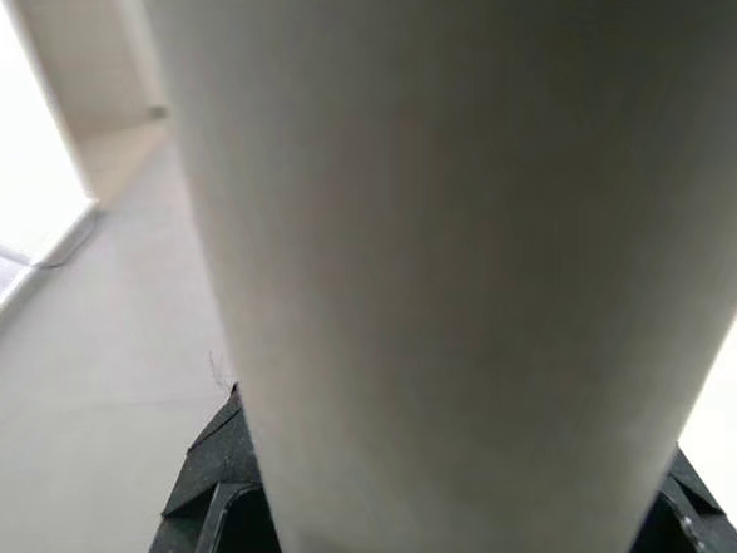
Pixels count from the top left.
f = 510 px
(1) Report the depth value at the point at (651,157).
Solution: I'd estimate 0.043 meters.
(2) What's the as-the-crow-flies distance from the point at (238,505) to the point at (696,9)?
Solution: Roughly 0.069 meters in a straight line.
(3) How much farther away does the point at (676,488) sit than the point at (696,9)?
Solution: 0.024 meters behind.
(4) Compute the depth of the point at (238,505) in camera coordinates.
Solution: Looks like 0.061 meters.
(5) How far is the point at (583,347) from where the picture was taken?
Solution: Maybe 0.047 meters.
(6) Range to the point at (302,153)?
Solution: 0.043 meters or so.
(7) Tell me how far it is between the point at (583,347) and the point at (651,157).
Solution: 0.018 meters
